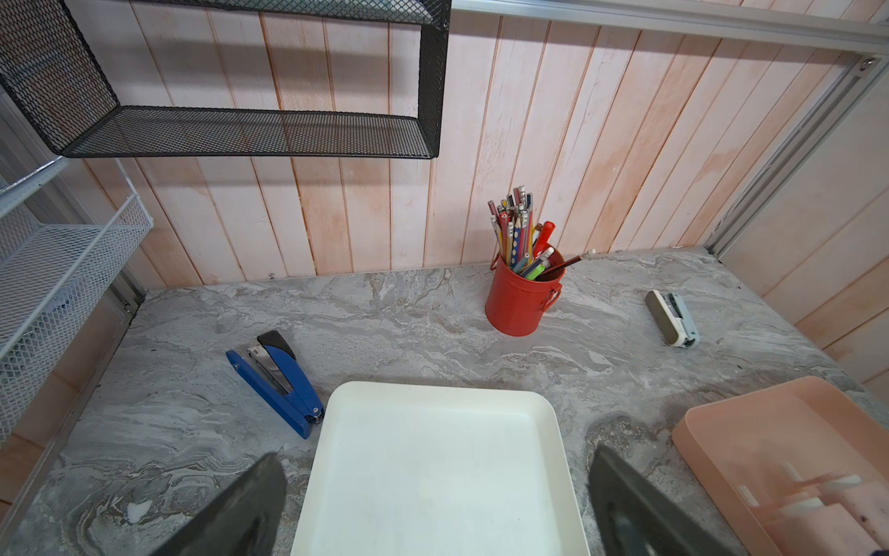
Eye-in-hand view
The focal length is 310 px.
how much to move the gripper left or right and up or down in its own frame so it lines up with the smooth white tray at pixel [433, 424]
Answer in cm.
left 0.4 cm; down 22.8 cm

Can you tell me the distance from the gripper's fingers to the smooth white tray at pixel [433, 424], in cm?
approx. 30.7 cm

